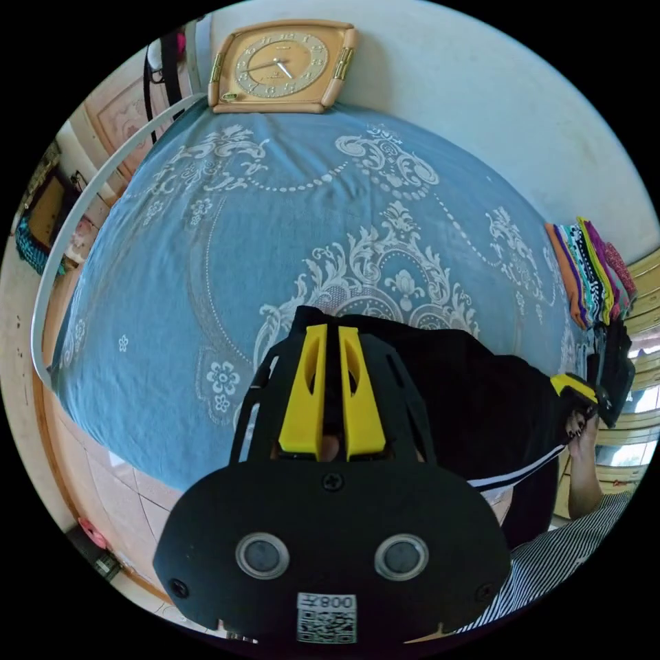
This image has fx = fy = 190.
Quick sanity check: the spot at (x=458, y=181) more than 13 inches out from the camera? (Y/N)
Y
What is the depth value of the spot at (x=447, y=236), in inches? Answer in a sentence.
The distance from the camera to the spot at (x=447, y=236) comes out to 18.9 inches.
Camera-to-spot at (x=282, y=232) range, in inches? Answer in a sentence.
Relative to the camera, the spot at (x=282, y=232) sits at a depth of 15.8 inches.
